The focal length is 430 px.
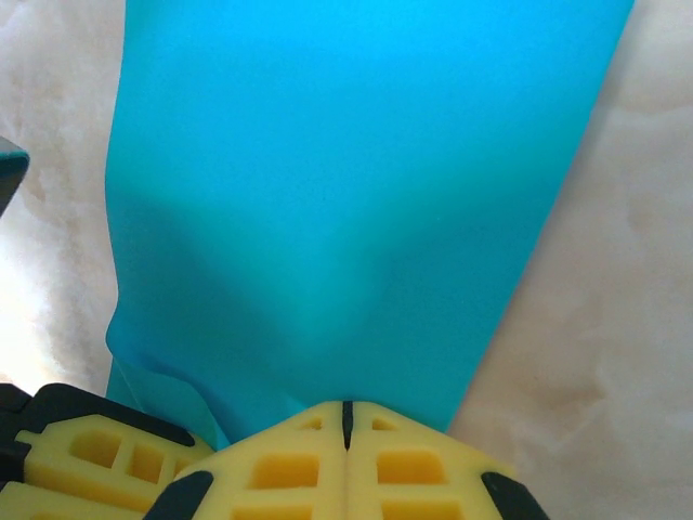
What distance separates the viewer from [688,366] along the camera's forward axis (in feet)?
0.21

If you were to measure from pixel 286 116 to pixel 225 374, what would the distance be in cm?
6.5

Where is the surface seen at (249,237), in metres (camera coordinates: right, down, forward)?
(-0.021, -0.006, 0.093)

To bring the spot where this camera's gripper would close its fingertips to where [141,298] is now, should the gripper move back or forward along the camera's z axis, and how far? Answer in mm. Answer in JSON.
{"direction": "forward", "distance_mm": 24}

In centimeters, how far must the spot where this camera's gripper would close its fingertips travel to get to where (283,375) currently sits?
1.9

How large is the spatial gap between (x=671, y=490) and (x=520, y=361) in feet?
0.10

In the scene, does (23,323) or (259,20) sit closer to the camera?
(259,20)

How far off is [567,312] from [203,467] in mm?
63

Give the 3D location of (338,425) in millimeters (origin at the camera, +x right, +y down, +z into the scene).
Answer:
(-2, 30, 79)

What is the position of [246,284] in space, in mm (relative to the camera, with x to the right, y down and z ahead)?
(-23, 4, 97)

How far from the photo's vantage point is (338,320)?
0.287 feet

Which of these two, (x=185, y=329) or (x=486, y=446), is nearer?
(x=486, y=446)

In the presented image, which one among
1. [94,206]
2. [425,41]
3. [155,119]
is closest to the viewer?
[425,41]

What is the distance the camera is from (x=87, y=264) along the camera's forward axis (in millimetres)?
128

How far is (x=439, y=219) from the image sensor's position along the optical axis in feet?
0.24

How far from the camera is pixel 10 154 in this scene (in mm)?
69

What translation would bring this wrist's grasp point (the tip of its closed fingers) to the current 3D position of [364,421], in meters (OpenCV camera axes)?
(0.003, -0.006, -0.013)

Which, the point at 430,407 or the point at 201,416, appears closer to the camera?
the point at 430,407

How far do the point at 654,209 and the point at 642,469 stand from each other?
0.04 meters

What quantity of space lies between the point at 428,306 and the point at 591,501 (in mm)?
45

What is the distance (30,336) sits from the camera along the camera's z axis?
15.6 centimetres

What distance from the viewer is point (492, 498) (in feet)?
0.18

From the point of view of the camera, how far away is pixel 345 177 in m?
0.08

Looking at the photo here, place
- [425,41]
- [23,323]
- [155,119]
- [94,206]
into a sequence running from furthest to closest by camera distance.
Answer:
[23,323] > [94,206] > [155,119] > [425,41]

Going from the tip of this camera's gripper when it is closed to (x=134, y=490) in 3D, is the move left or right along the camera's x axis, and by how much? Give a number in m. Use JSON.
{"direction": "left", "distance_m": 0.046}

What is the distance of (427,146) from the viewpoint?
0.231ft

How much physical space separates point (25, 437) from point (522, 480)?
10.1 cm
